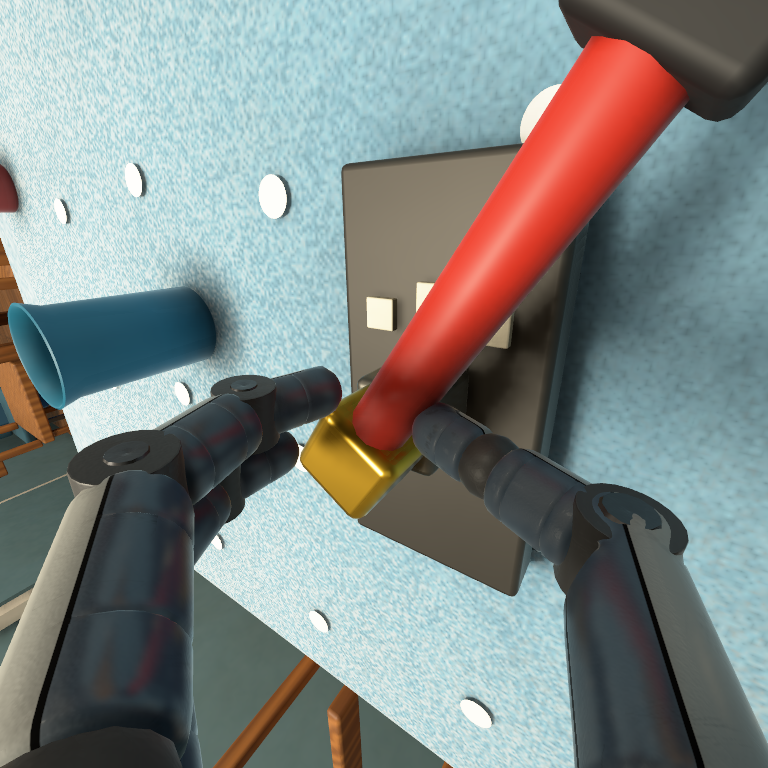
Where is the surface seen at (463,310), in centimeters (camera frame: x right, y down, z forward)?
(2.0, -1.8, 9.7)

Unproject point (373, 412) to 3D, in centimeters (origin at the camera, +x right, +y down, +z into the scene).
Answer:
(-0.3, 0.9, 12.6)

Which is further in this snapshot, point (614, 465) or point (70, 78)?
point (70, 78)

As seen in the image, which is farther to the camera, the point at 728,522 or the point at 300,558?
the point at 300,558

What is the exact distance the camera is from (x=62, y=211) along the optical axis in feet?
1.394

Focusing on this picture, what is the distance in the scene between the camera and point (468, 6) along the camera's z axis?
0.164m

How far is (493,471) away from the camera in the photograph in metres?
0.096

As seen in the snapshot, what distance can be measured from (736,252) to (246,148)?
27.1cm

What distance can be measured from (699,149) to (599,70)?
10.7 cm

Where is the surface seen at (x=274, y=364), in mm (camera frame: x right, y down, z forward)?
(-88, -16, 313)

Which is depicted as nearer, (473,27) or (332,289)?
(473,27)

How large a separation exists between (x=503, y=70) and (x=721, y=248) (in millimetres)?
113

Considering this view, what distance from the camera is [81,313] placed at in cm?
26.8

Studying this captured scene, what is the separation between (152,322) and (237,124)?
0.153 m

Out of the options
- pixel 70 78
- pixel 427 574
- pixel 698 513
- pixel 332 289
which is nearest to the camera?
pixel 698 513

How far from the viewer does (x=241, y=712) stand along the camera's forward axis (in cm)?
143.5

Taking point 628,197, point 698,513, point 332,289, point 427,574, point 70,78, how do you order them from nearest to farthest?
1. point 628,197
2. point 698,513
3. point 332,289
4. point 427,574
5. point 70,78

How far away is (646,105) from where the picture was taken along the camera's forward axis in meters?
0.068

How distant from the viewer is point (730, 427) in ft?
0.529

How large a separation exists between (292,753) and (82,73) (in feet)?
5.964

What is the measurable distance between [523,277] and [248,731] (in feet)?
3.409

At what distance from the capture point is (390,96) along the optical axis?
19.4 cm

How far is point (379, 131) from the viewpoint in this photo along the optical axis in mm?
203
